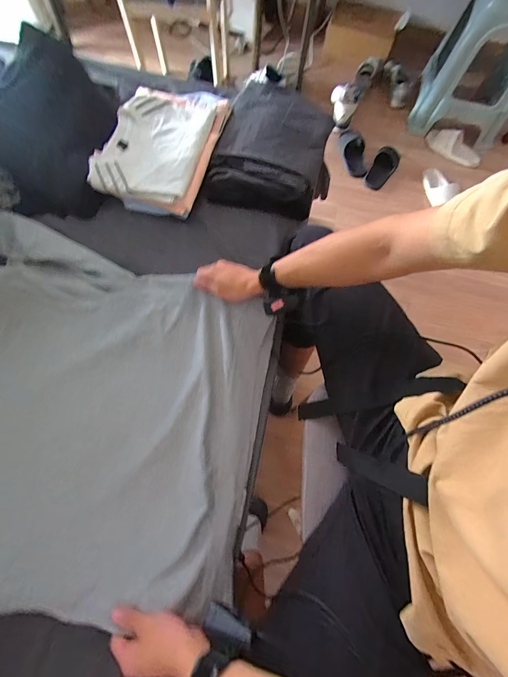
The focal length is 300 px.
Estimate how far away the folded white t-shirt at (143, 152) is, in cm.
74.0
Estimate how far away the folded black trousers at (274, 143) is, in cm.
75.0
